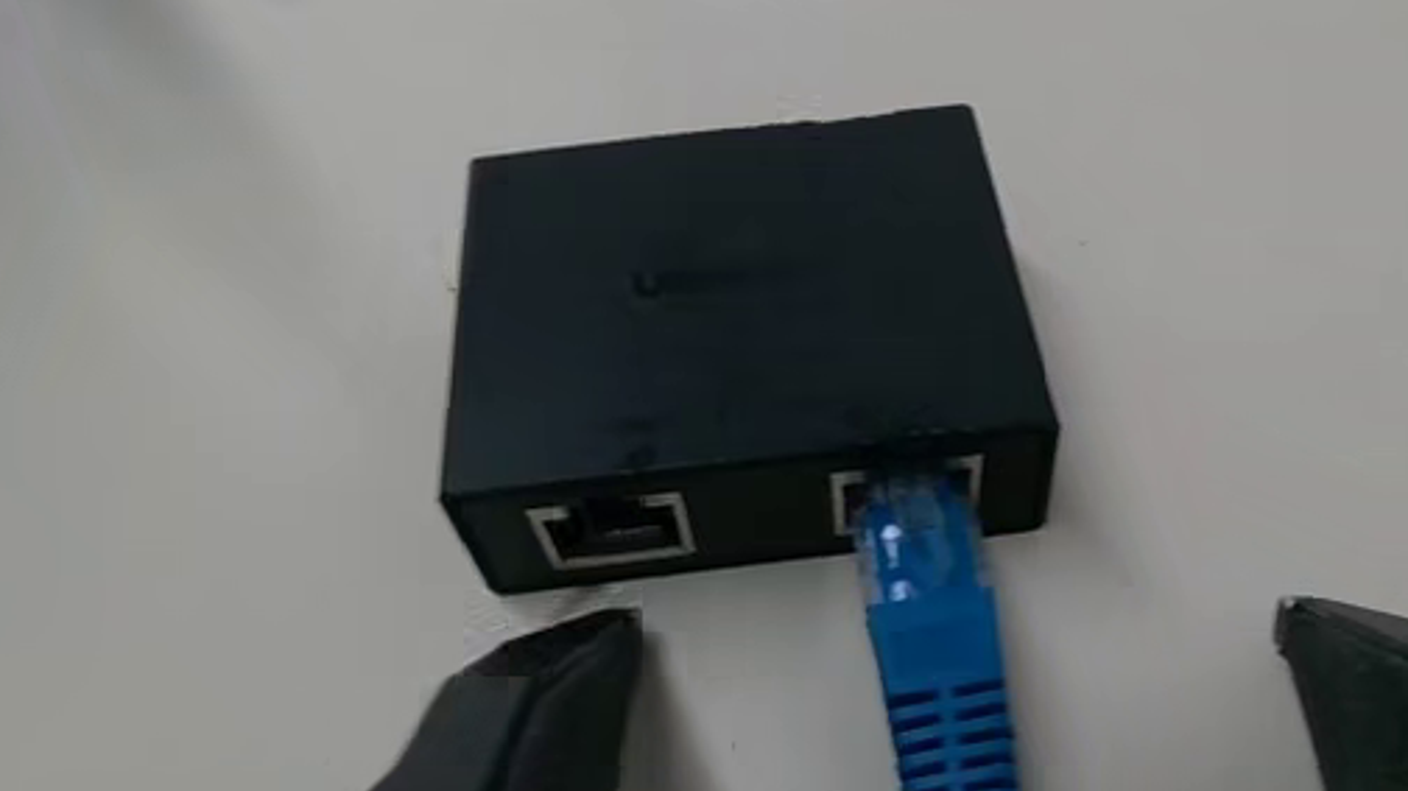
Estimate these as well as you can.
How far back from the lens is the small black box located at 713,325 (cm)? Approximately 9.8 centimeters.
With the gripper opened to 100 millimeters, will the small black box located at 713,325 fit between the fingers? yes
